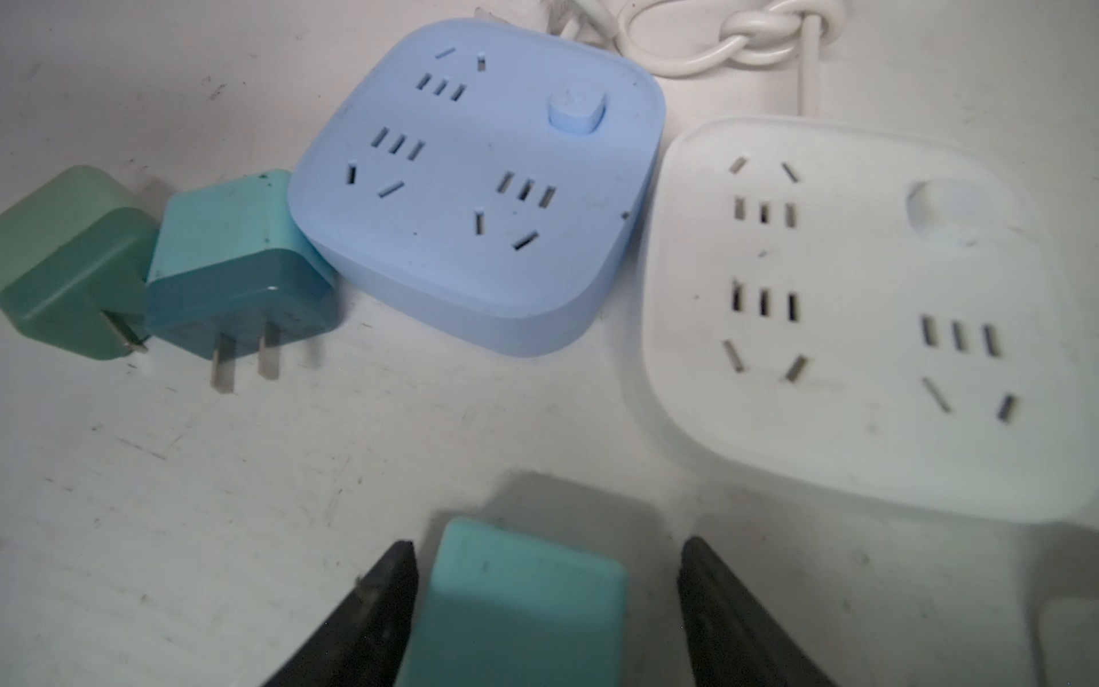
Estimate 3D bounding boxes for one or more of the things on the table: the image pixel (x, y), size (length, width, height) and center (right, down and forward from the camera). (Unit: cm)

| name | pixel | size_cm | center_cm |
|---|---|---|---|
| teal charger plug | [232, 275] | [5.3, 4.2, 2.7] | [-8.8, -1.7, 11.7] |

